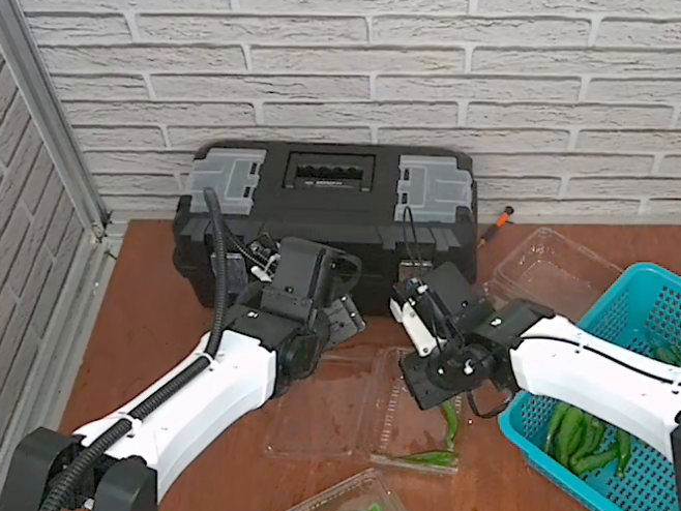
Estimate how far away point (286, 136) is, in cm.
115.1
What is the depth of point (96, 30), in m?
1.018
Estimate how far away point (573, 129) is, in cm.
114.8
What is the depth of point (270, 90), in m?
1.092
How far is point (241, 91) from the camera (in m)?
1.097
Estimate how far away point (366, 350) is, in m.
1.020
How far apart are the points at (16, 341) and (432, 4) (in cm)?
73.4
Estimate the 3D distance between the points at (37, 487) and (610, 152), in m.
0.956
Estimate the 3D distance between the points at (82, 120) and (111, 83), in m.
0.091
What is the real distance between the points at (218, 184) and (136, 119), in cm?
21.9
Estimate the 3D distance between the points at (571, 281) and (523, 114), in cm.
26.7
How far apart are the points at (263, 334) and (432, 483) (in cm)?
39.3
